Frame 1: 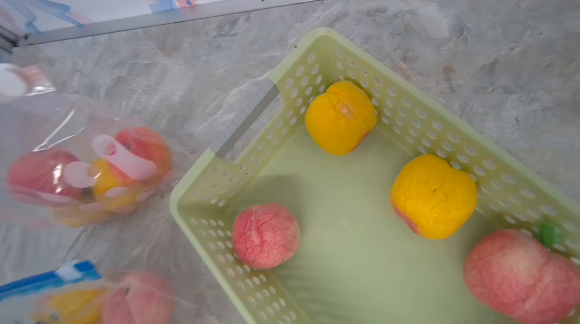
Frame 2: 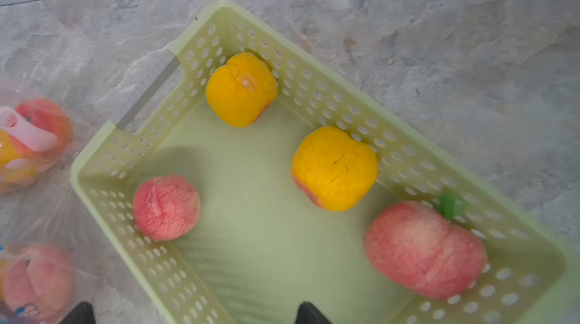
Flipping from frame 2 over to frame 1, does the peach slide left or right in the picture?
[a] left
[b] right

[b] right

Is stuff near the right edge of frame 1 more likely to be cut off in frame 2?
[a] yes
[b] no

[b] no

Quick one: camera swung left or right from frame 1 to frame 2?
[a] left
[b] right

[b] right

